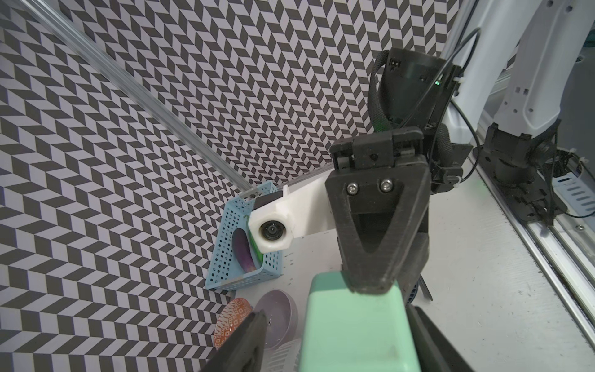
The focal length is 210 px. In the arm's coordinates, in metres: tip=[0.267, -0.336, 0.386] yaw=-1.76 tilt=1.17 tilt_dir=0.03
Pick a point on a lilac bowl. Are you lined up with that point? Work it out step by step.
Lilac bowl: at (277, 304)
Where the gripper would land if it went straight down: (311, 313)
Offset right in the picture ≈ -0.272 m
Offset up in the picture ≈ 0.090 m
Picture right, in the arm's axes = (cos(yaw), sin(yaw)) = (cos(-1.76), sin(-1.76)) = (-0.188, -0.982)
Picture up, in the arm's axes = (-sin(yaw), cos(yaw)) = (0.982, -0.188)
Move = offset right × picture right + offset up × picture up = -0.272 × (-0.188, -0.982) + 0.090 × (0.982, -0.188) = (0.140, 0.250) m
New position = tip + move = (0.267, -0.336) + (0.140, 0.250) = (0.407, -0.086) m
Length of the move = √(0.140² + 0.250²) = 0.287 m
Lined up (within 0.02 m)? 0.287 ≥ 0.02, so no
